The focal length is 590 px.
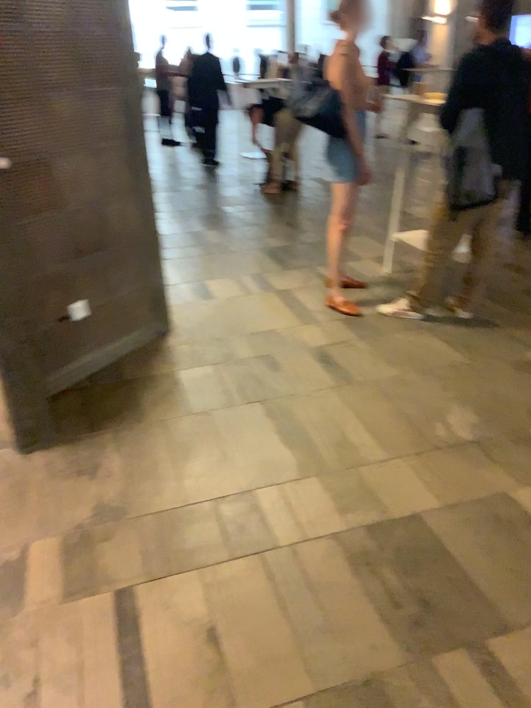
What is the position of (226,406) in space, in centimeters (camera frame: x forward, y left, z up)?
(275, 18, -28)

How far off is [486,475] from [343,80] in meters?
2.31

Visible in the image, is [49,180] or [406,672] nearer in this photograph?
[406,672]

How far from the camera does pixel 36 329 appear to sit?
2477mm

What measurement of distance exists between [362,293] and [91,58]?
2.13 meters

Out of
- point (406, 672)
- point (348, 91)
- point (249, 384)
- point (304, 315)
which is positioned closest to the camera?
point (406, 672)

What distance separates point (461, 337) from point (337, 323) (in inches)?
28.3

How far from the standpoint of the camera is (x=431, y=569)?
5.98 ft

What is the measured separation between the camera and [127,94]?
2891mm

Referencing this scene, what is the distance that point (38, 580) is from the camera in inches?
72.5

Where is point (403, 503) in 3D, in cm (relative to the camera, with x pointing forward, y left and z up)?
(211, -50, -56)

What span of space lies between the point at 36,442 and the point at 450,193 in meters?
2.36

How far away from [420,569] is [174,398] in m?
1.43

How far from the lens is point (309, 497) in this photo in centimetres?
216

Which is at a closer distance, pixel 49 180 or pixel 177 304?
pixel 49 180

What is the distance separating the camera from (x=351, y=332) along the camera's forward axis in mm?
3451

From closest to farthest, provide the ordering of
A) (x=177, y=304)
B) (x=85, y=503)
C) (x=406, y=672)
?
(x=406, y=672), (x=85, y=503), (x=177, y=304)

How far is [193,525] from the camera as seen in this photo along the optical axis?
2041mm

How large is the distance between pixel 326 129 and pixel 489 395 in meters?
1.88

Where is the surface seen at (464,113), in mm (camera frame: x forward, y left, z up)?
(2994, -1018, 1183)

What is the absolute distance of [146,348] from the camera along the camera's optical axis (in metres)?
3.35

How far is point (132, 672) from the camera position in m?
1.55

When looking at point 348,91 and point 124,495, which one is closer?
point 124,495
